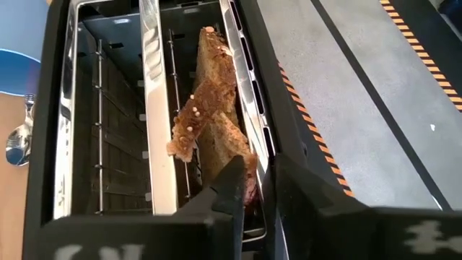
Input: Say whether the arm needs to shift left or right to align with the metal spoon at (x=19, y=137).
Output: The answer is left.
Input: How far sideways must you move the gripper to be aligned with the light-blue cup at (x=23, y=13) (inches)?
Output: That's 9.0in to the left.
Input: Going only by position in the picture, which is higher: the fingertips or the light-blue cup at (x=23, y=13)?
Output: The light-blue cup at (x=23, y=13) is higher in the picture.
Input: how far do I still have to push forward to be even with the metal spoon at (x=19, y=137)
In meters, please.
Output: 0.134m ahead.
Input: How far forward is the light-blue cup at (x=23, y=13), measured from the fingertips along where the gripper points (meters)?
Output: Approx. 0.175m.
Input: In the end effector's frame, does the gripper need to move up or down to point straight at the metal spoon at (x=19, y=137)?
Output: It's down in the gripper's frame.
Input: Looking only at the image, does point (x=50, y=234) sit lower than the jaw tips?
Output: Yes.
